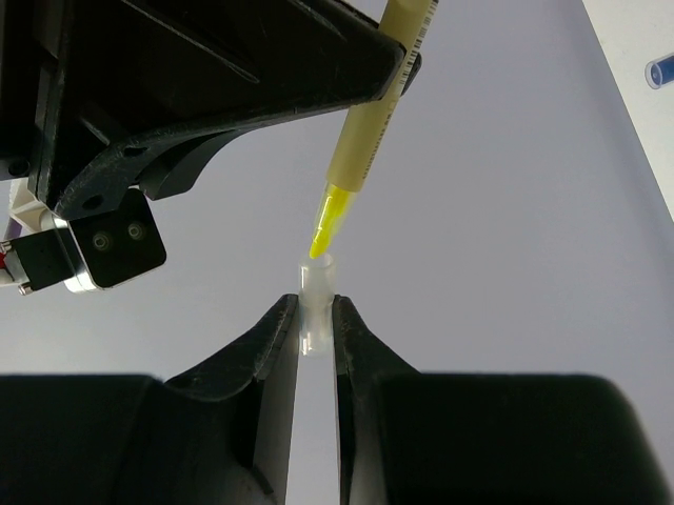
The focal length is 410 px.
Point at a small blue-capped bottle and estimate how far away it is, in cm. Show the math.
Position in the image: (656, 65)
Endpoints: (659, 59), (659, 87)
Span in the image = 87 - 59 = 28 px
Physical span: about 1.6 cm
Distance from the camera = focal length * physical span / span in the image = 410 * 1.6 / 28 = 23.4 cm
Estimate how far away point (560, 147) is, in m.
0.577
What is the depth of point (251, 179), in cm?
62.0
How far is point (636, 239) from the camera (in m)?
0.554
